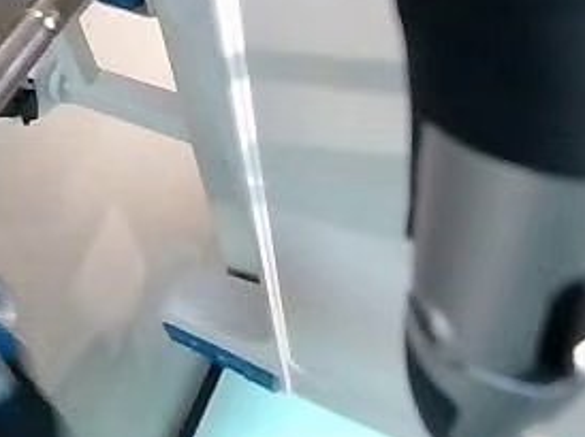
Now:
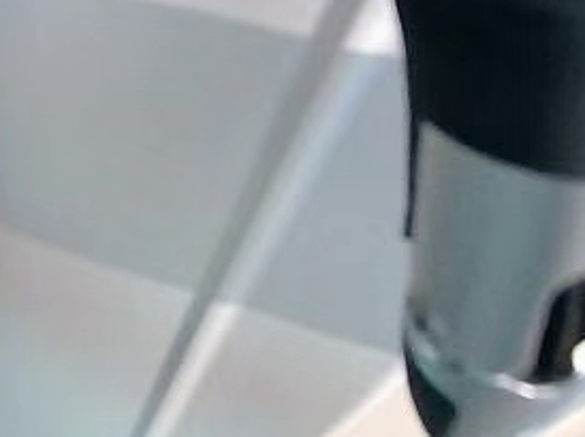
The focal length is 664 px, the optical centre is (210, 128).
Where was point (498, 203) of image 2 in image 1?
on the gripper
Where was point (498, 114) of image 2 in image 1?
on the gripper
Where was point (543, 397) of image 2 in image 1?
on the gripper
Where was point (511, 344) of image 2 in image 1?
on the gripper
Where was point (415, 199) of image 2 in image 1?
on the gripper
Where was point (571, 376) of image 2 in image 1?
on the gripper
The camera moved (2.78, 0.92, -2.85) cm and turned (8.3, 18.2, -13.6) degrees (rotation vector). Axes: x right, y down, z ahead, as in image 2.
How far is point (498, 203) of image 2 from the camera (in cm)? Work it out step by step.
In image 1: it moves with the camera, so can't triangulate
Depth by eye ≈ 7.0 cm
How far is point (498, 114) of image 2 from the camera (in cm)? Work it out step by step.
In image 1: it moves with the camera, so can't triangulate
Depth by eye ≈ 6.4 cm
